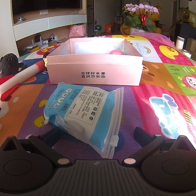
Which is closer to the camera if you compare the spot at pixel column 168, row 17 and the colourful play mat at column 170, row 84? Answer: The colourful play mat at column 170, row 84.
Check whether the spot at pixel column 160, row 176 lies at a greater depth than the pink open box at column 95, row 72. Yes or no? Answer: No.
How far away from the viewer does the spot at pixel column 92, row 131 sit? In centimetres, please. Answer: 11.1 centimetres.
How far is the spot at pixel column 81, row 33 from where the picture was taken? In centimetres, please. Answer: 203.1 centimetres.
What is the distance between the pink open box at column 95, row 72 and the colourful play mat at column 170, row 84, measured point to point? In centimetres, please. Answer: 23.8 centimetres.
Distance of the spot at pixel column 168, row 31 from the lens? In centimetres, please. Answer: 280.1 centimetres.
